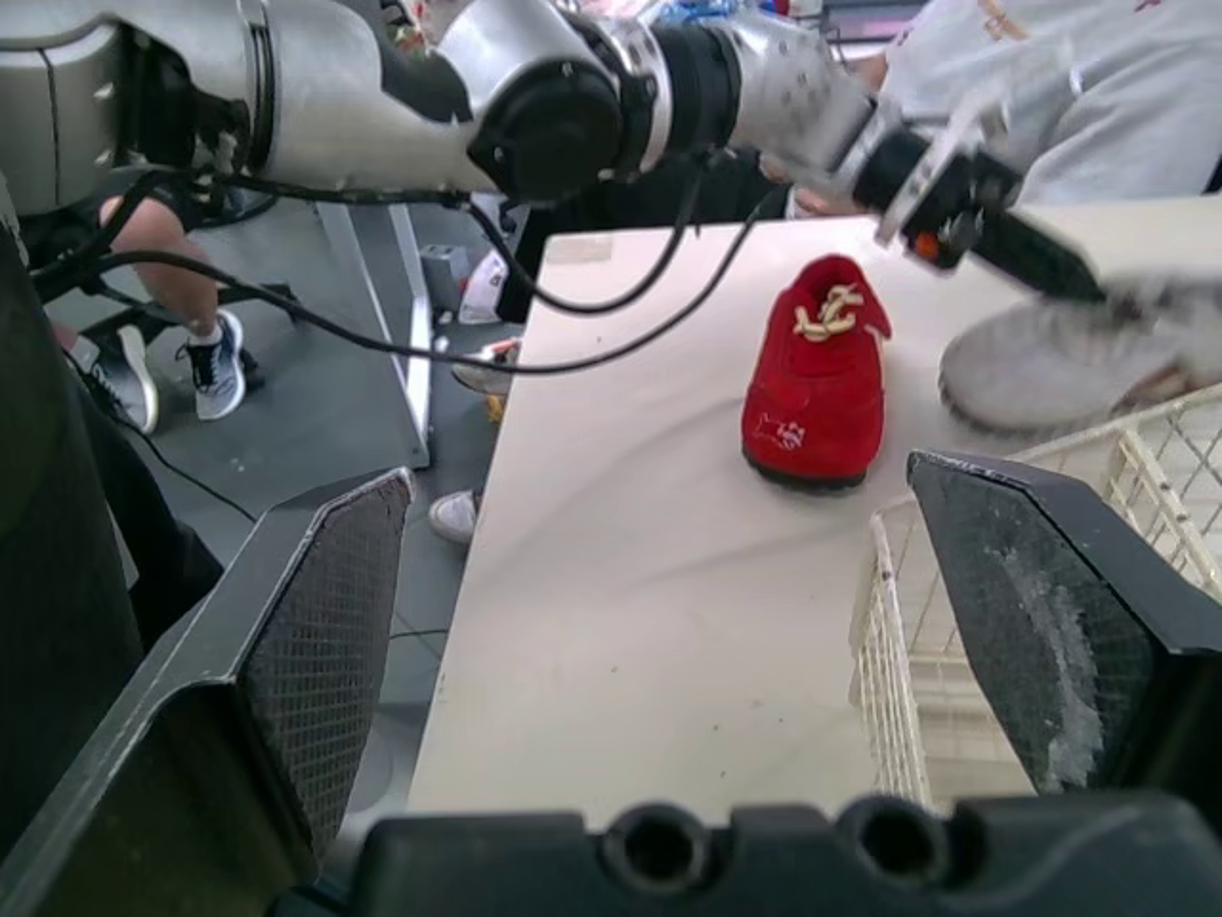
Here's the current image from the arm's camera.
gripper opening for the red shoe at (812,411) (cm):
6.6
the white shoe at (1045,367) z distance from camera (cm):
37.1
